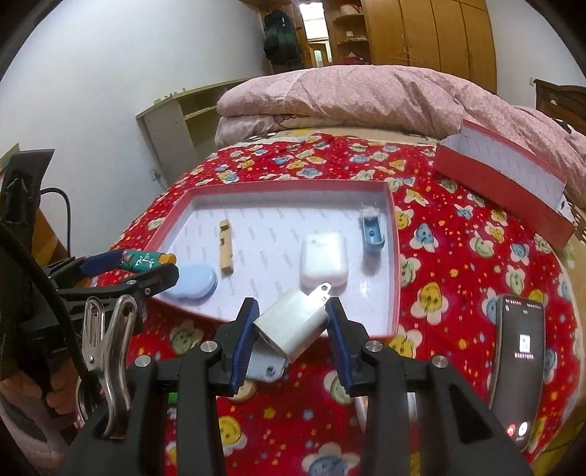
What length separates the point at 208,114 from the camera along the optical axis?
4.633 feet

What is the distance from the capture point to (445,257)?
0.197 meters

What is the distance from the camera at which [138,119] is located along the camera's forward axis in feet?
3.507

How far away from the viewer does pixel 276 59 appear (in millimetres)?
2202

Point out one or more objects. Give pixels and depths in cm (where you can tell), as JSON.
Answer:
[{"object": "pale blue case", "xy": [194, 280], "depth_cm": 22.0}, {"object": "phone", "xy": [518, 370]}, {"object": "folded pink quilt", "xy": [348, 95], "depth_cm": 56.9}, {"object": "white plug adapter", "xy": [293, 326], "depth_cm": 10.3}, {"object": "lighter", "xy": [143, 261], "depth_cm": 16.5}, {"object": "metal clip", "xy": [106, 344]}]

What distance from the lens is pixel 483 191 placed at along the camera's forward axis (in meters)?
0.246

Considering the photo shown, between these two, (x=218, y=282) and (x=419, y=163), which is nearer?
(x=218, y=282)

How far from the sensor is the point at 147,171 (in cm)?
125.9

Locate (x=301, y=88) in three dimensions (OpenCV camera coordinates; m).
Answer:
(0.027, -0.532, 0.626)

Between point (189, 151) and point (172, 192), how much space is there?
99.5 cm

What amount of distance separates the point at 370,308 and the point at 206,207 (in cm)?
26.7

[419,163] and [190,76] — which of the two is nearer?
[419,163]

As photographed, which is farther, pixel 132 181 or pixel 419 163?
pixel 132 181

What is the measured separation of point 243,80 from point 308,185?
182.0 centimetres

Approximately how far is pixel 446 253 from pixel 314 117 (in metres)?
0.610

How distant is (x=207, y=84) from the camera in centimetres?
154.8

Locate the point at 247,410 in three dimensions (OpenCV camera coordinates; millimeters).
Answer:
(-37, 133, 144)

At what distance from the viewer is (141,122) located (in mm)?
1094
